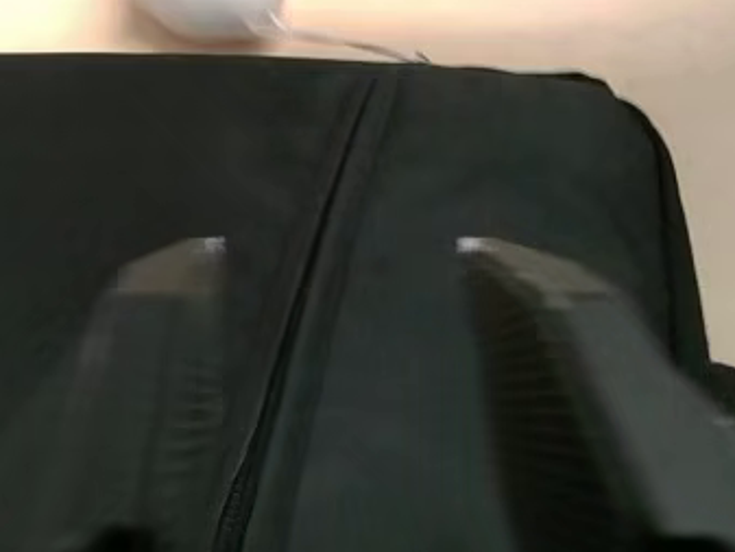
In this photo, of the point at (208, 291) and the point at (273, 27), the more distant one is the point at (273, 27).
The range from the camera to the point at (696, 247) is 0.24 m.
The range from the camera to the point at (448, 110) is 0.27 m.
